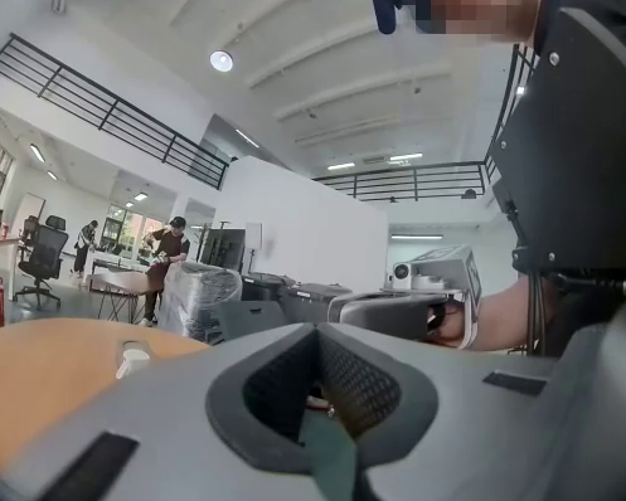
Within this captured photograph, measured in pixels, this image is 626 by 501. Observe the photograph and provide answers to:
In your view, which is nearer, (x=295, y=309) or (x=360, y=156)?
(x=295, y=309)

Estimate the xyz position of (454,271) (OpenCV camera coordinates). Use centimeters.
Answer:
(15.0, 2.6, 17.7)

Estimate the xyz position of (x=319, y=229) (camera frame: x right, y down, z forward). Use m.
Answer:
(0.114, -0.377, 3.436)

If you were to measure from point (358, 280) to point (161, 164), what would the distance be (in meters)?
5.51

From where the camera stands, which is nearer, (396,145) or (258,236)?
(258,236)

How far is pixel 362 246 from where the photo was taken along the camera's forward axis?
299.6cm

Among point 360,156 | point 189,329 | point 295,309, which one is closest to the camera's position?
point 189,329

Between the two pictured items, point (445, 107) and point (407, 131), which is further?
point (407, 131)

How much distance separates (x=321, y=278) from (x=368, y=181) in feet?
11.95

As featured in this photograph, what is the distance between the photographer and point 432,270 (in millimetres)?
202

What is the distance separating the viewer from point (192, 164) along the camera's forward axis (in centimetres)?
483.1

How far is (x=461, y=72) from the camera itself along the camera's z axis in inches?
115.73

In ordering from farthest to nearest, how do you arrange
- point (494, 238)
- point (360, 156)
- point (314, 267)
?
point (360, 156) > point (494, 238) > point (314, 267)

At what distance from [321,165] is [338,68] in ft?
16.58

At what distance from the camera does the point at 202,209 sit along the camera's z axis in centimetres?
557.7

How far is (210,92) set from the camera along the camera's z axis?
4481mm

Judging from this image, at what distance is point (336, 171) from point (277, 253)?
22.628 ft

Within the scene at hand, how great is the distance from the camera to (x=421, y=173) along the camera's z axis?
458.2cm

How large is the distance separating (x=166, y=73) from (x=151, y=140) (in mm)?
2198

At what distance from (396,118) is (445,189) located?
11.022 ft

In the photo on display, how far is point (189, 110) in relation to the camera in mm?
4233

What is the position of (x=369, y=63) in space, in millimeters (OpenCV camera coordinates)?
(1638, -5348, 3787)

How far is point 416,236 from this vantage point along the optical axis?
511.1 centimetres
